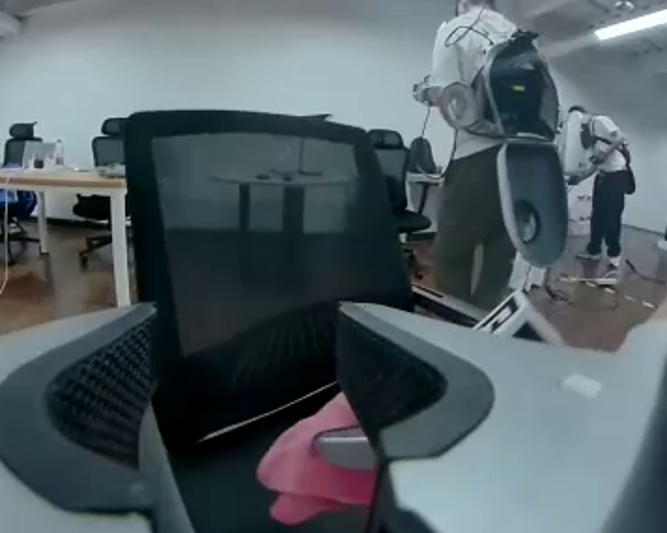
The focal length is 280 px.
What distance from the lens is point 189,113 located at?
0.307 metres

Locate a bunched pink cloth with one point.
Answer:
(296, 474)

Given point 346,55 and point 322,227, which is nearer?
point 322,227

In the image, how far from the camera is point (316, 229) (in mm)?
442

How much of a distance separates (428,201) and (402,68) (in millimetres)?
1297

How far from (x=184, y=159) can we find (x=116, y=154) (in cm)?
213.1

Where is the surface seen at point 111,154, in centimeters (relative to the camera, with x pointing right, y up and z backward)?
(-173.8, 80.4, -164.4)

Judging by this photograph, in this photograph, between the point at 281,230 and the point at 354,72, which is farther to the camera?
the point at 354,72

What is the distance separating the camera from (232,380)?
35.8 cm

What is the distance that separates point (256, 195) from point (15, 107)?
135.45 inches

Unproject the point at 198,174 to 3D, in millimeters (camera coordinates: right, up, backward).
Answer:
(-172, 114, -324)

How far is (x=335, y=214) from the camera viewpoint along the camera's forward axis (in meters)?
0.464

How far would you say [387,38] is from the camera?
2.179 metres

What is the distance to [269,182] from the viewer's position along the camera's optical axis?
1.299ft

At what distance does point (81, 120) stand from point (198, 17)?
1.538 m

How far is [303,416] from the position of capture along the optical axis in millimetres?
488

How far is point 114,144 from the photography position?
5.348ft

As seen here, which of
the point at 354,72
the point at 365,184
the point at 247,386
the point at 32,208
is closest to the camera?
the point at 247,386
